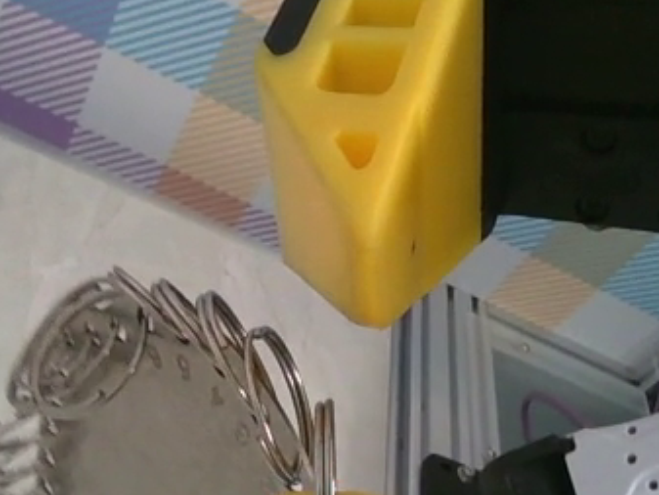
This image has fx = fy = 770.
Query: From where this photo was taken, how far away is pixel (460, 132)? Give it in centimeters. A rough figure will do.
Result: Looks like 12 cm.
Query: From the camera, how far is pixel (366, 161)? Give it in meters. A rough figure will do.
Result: Roughly 0.09 m.
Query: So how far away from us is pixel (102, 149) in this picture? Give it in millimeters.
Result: Somewhere near 721 mm.
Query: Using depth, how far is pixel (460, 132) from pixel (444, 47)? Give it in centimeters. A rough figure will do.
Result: That's roughly 2 cm.
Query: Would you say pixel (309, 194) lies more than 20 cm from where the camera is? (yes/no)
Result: no
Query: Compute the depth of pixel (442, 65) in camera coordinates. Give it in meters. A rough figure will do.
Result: 0.10 m from the camera.
